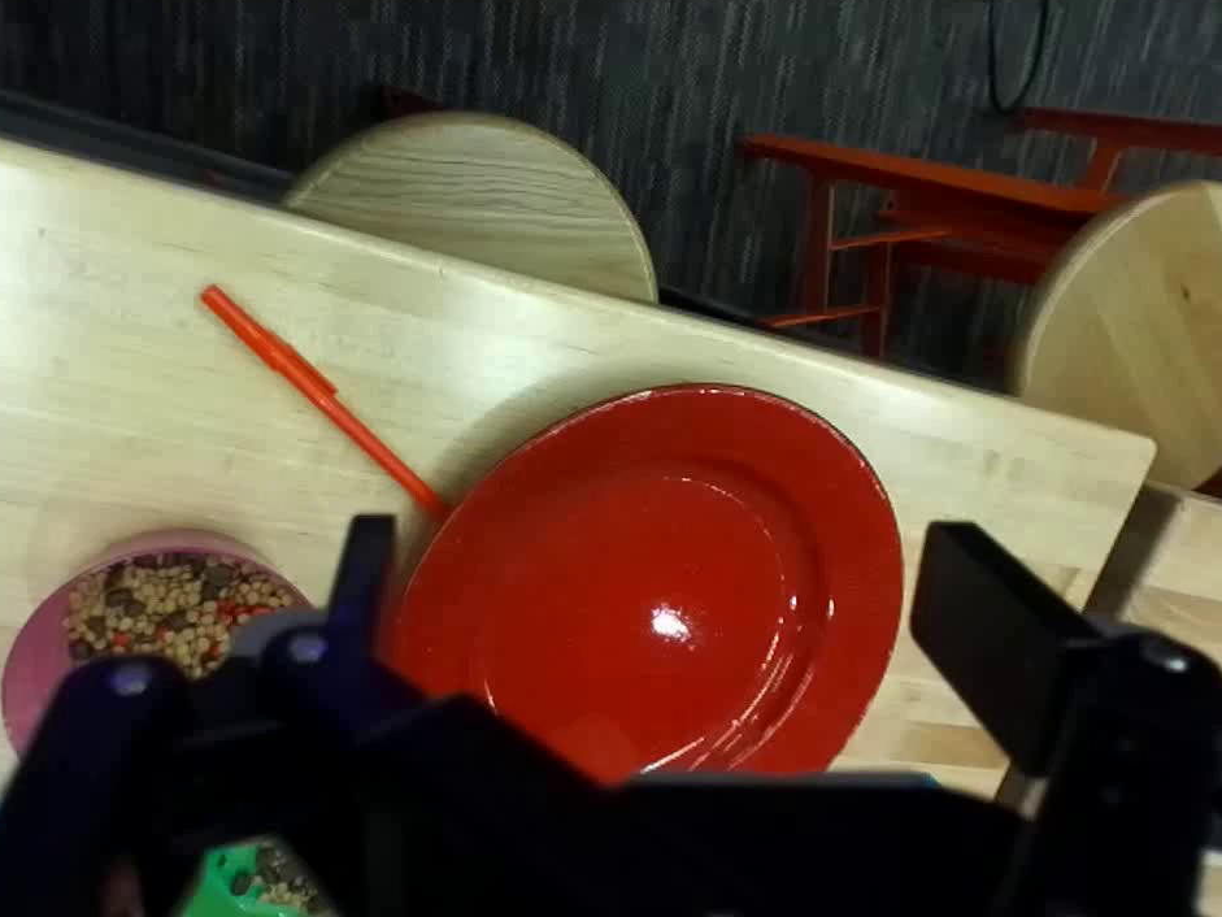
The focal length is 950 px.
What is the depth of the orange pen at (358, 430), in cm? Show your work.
Actual size ≈ 13.6 cm
Edges: (205, 287), (447, 514)
Apparent size = √((447 - 205)² + (514 - 287)²) = 332 px
Distance = focal length · actual size / apparent size = 950 · 13.6 / 332 = 38.9 cm
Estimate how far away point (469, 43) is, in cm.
125.6
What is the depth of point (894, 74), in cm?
143.8
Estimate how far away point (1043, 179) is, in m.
1.564
